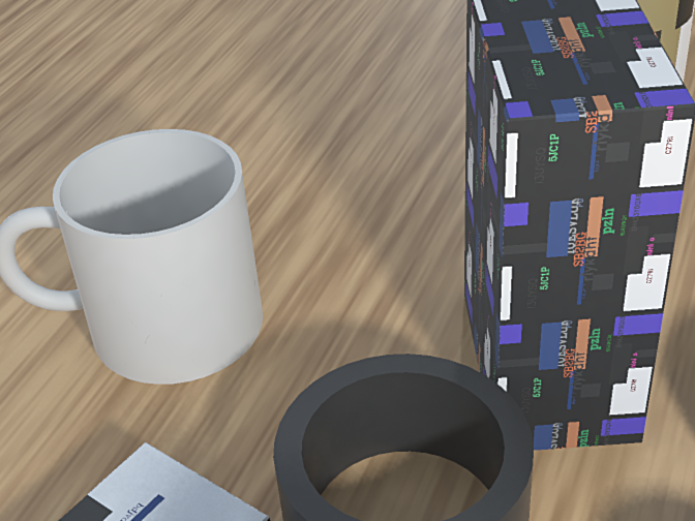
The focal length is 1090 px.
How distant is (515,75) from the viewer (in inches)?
15.11

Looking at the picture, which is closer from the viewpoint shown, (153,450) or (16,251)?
(153,450)

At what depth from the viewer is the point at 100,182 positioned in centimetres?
52.2

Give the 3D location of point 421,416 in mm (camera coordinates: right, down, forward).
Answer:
(31, 65, 456)

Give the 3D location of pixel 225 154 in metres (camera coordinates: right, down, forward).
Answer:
(-0.056, -0.049, 0.507)

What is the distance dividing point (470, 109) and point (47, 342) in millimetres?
239

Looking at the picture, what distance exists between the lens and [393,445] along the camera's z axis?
46.9 centimetres

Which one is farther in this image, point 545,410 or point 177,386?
point 177,386

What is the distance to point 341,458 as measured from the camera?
460 mm

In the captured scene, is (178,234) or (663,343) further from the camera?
(663,343)

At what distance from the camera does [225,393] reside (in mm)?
505

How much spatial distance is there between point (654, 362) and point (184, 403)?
0.208 metres

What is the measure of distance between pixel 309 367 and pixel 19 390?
0.138m

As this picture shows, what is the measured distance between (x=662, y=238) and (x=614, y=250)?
0.017m

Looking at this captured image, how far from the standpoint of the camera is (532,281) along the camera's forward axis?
407 millimetres

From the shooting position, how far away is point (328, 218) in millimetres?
604

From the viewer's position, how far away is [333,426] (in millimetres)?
445
